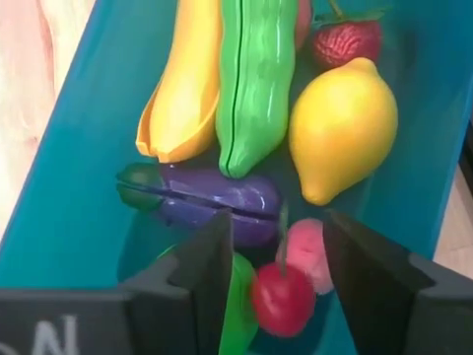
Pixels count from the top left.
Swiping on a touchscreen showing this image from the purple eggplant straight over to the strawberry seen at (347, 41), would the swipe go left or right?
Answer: right
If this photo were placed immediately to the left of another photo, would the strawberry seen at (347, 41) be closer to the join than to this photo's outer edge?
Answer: yes
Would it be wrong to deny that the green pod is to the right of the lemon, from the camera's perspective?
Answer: no
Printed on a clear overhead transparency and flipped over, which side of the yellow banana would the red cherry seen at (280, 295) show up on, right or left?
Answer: left
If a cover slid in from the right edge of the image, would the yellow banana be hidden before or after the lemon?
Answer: after
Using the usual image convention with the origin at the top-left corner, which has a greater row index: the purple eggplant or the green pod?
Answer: the purple eggplant
